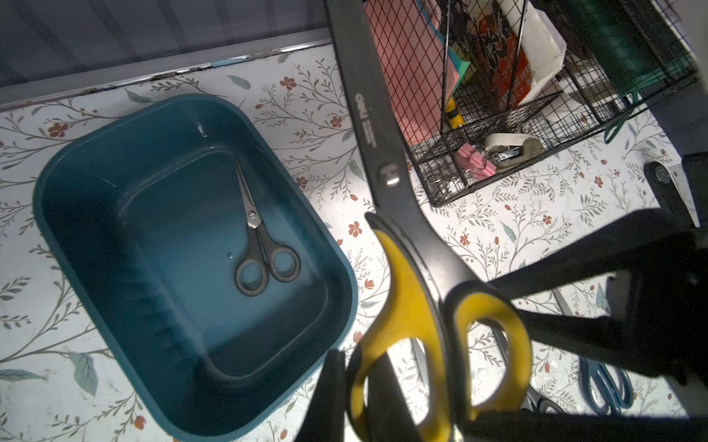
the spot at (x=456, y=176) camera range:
0.329 metres
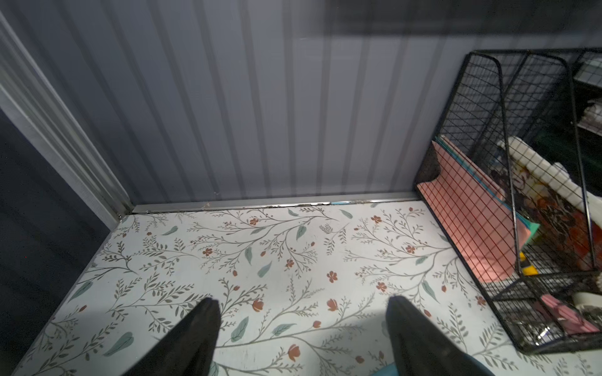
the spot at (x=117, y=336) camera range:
0.276 metres
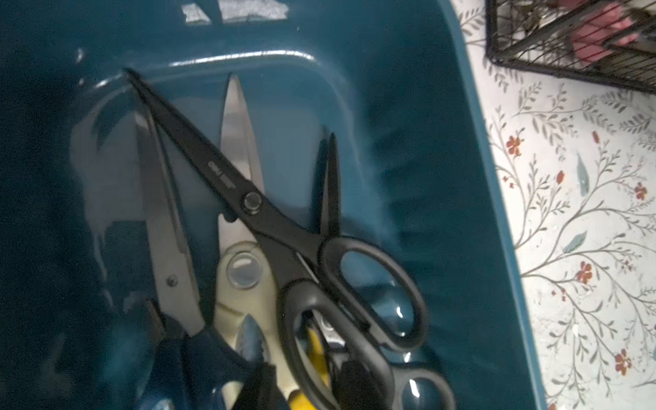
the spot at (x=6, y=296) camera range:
0.078 metres
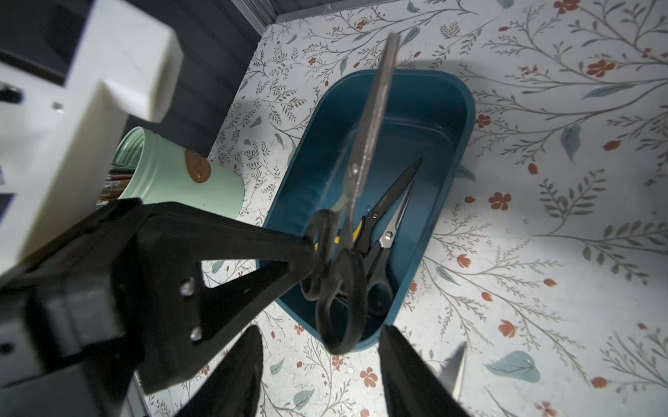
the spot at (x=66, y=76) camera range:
0.067 metres
